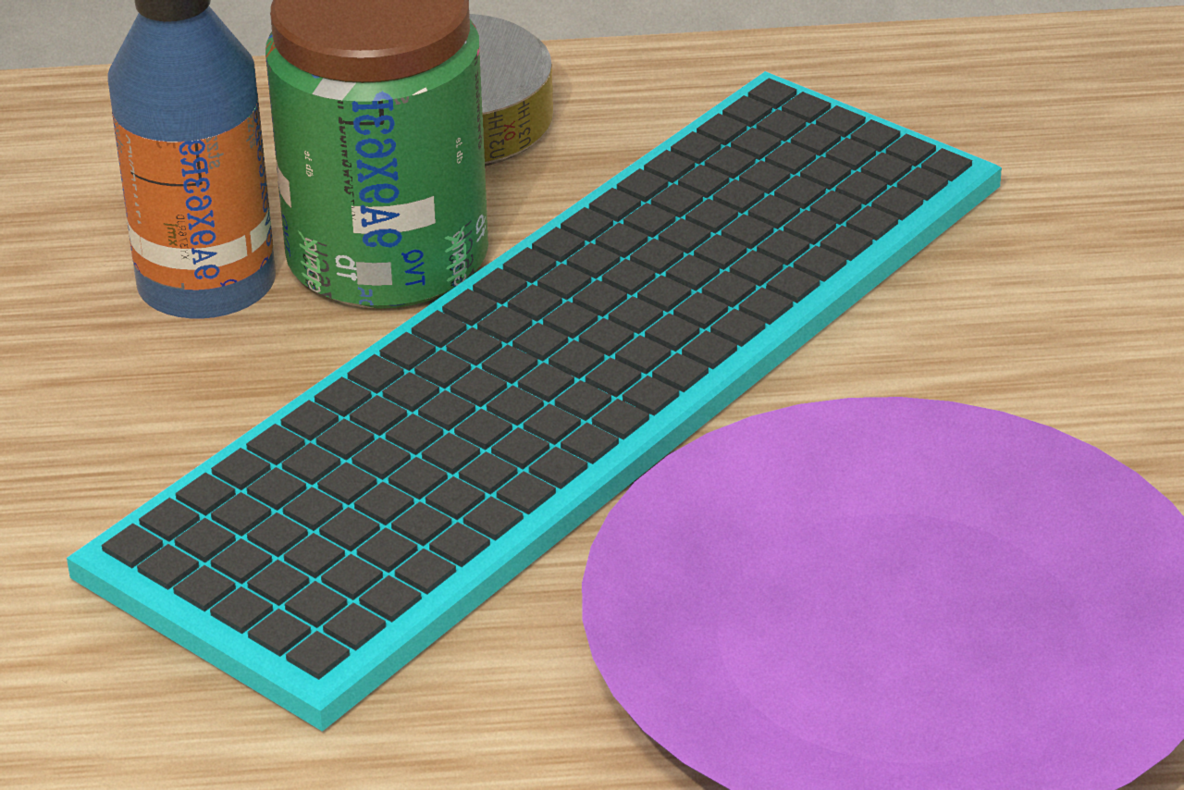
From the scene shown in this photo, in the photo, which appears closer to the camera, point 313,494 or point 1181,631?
point 1181,631

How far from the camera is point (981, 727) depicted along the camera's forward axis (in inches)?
39.28

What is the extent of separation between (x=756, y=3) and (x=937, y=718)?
1.800 meters

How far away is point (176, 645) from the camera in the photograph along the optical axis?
104.3 cm

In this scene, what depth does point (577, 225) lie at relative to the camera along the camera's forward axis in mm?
1221

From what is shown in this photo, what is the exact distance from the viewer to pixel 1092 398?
1149 millimetres

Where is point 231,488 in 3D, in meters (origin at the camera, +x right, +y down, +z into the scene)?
(-0.137, 0.036, 1.086)

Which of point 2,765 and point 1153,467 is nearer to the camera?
point 2,765

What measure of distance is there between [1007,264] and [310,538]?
342 mm

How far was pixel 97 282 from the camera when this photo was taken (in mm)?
1222

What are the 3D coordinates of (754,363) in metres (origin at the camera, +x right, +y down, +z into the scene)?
(0.065, -0.013, 1.150)

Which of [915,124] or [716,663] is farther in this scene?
[915,124]

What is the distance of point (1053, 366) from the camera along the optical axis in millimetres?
1166

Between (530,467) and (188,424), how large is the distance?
5.83 inches

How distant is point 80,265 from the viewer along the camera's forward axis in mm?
1232

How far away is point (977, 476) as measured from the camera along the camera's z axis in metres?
1.094

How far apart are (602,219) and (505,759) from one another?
307mm
